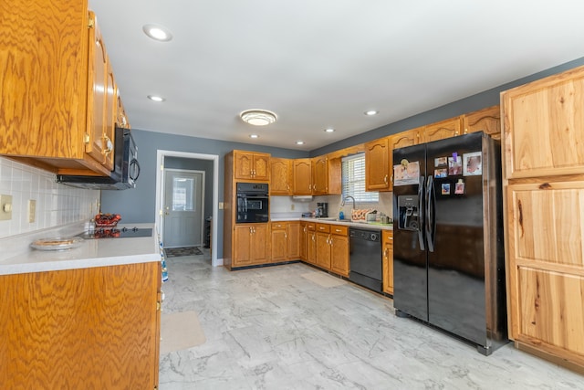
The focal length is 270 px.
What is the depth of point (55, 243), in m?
1.399
